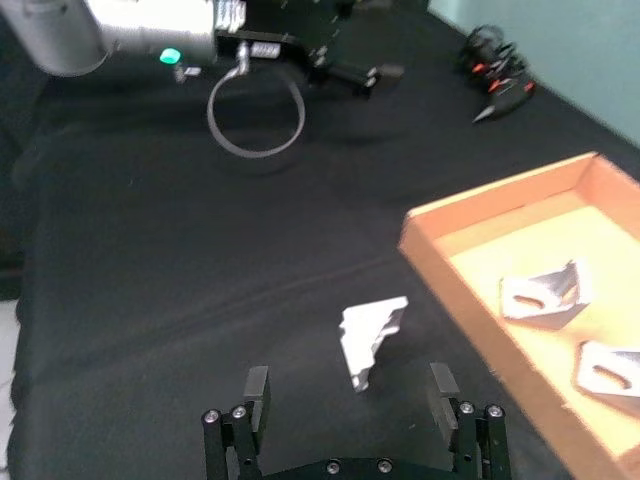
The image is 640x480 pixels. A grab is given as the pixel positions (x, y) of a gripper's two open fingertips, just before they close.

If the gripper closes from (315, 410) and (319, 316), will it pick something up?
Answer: No

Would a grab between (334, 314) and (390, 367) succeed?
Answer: Yes

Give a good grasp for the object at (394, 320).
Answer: [[326, 323], [389, 359]]

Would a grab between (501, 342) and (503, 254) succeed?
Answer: No

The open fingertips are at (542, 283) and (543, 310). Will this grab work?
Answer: No

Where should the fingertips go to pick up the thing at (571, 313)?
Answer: [[541, 265], [545, 331]]

